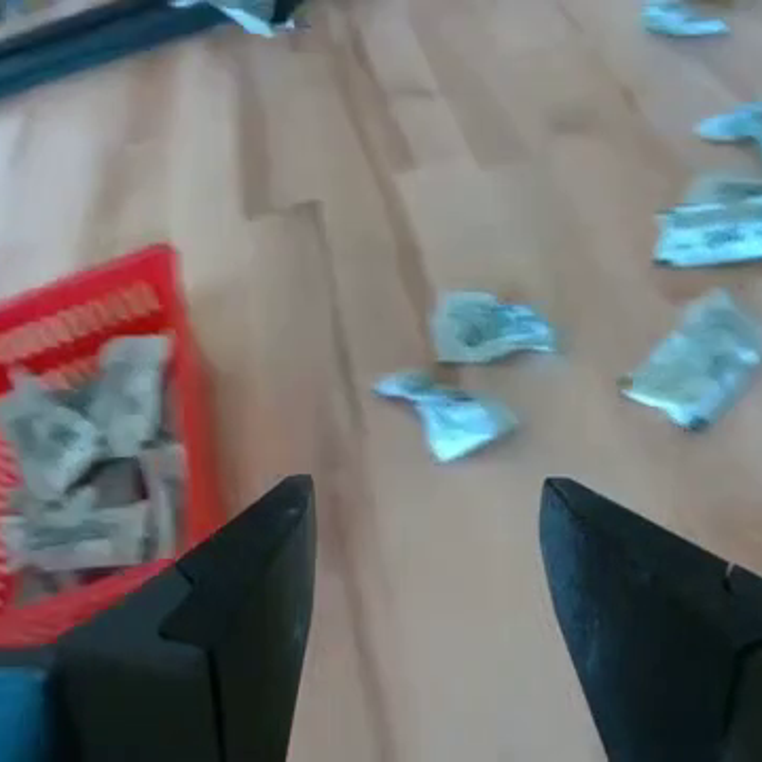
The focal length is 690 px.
- distance camera the packet at (693,377)
Measure in centimeters.
- 24.5 centimeters.
- How far should the jaws open to grab the packet at (693,377)? Measure in centimeters.
- 3.2 centimeters.
